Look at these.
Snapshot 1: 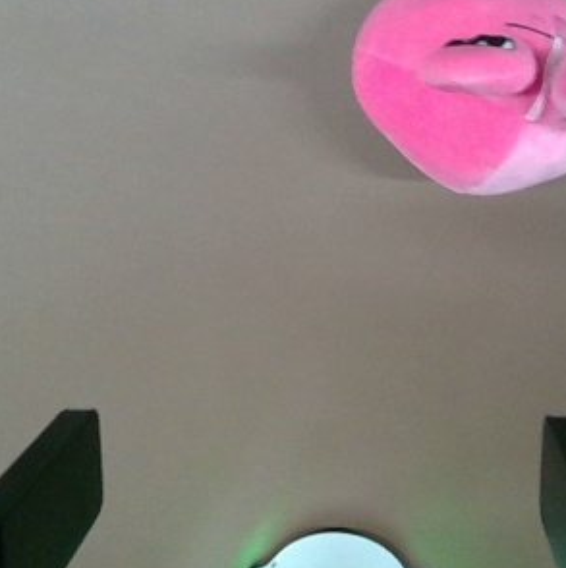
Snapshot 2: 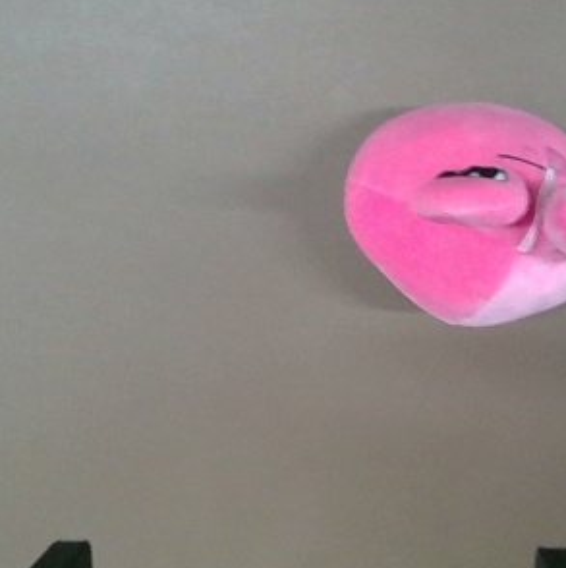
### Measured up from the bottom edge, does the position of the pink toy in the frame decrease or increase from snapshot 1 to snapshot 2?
decrease

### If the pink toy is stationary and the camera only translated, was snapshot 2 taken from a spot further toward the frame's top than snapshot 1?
yes

